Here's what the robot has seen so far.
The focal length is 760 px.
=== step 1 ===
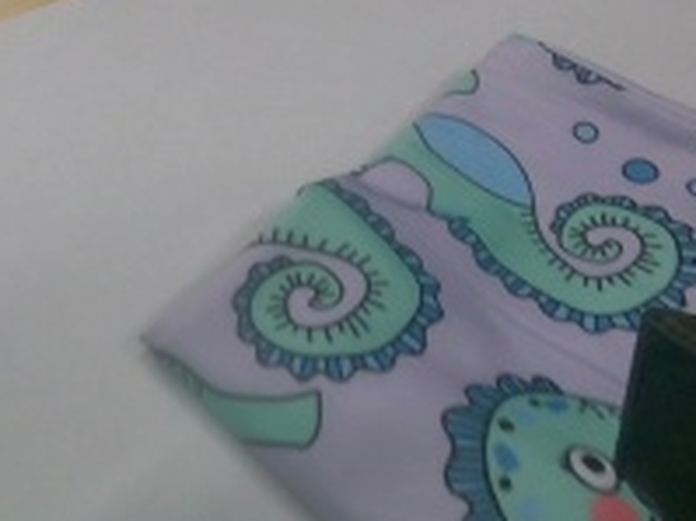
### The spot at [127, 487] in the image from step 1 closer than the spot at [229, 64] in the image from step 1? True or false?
true

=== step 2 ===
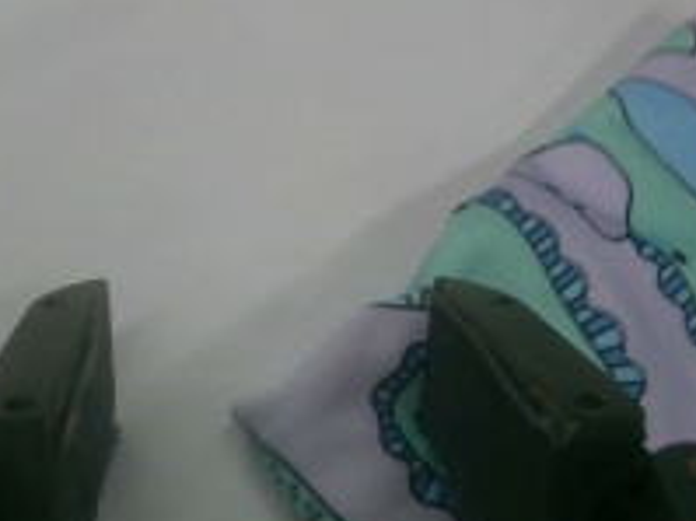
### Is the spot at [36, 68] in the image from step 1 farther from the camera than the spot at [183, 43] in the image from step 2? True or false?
true

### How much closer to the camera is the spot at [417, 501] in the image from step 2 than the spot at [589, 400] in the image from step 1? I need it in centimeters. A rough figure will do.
7cm

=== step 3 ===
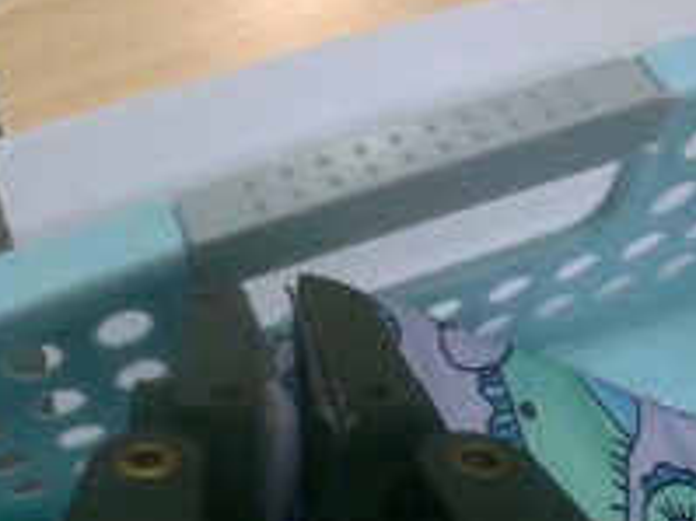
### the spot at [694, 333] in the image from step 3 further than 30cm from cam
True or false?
false

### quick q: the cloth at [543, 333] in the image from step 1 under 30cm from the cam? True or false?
true

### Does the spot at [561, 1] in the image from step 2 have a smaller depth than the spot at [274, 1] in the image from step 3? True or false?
true

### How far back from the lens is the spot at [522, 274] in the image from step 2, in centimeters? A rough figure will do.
11cm

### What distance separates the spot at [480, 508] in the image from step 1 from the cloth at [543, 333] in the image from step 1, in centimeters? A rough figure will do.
5cm

